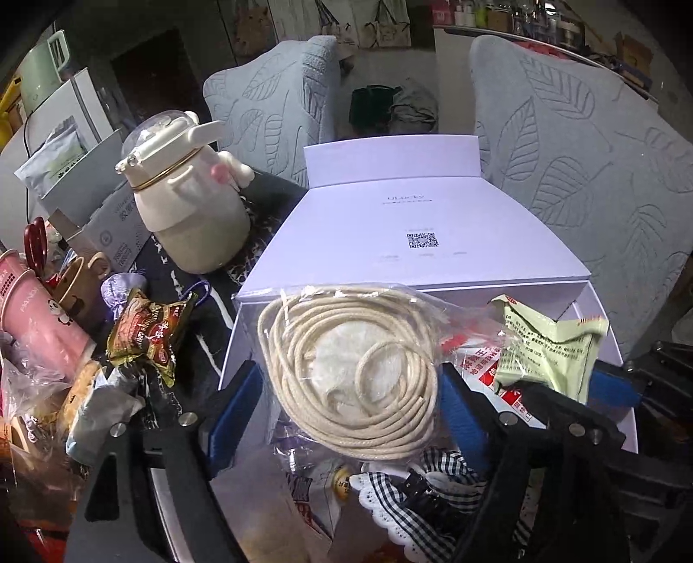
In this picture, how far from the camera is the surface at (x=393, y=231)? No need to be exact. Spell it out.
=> One hundred eighty-one millimetres
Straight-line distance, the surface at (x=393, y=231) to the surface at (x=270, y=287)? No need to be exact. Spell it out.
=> Ninety-two millimetres
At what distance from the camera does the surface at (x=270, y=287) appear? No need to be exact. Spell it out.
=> One hundred fifty millimetres
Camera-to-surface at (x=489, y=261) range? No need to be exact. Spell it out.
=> One hundred thirty-nine millimetres
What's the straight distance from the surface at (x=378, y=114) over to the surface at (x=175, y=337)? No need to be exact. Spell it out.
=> One thousand eight hundred forty-six millimetres
